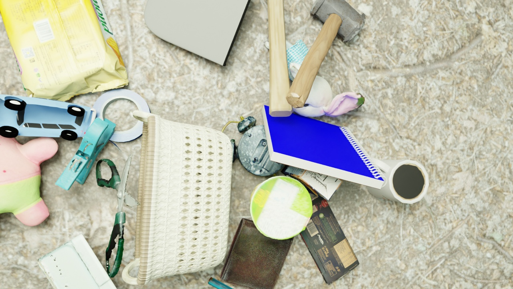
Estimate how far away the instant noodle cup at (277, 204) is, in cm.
62.0
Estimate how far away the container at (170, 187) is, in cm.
56.4
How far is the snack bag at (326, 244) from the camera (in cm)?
67.9
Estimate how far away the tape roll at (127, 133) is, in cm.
62.8
